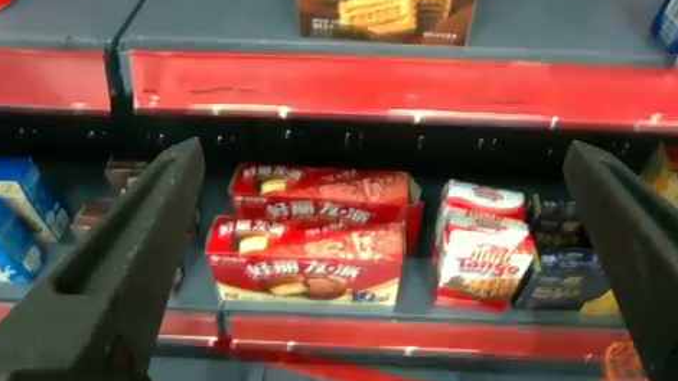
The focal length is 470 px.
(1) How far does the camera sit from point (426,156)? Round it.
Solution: 80 cm
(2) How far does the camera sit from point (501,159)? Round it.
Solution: 79 cm
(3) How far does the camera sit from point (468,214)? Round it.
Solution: 64 cm
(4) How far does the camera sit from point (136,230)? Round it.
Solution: 9 cm
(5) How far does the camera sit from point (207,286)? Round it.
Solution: 71 cm
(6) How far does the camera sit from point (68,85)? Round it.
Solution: 33 cm
